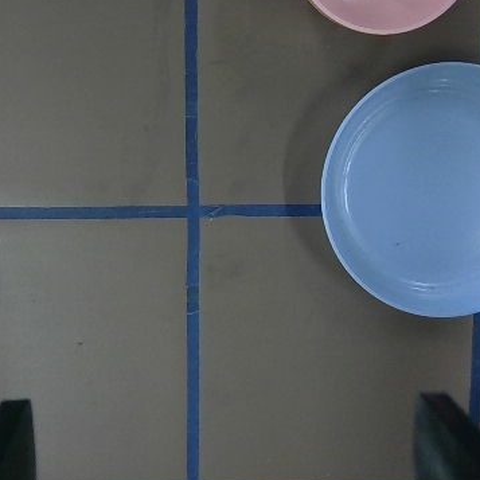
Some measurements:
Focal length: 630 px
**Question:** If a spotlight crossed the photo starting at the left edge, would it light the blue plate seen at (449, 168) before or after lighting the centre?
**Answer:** after

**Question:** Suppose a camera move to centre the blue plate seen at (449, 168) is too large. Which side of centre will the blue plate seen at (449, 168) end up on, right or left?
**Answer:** left

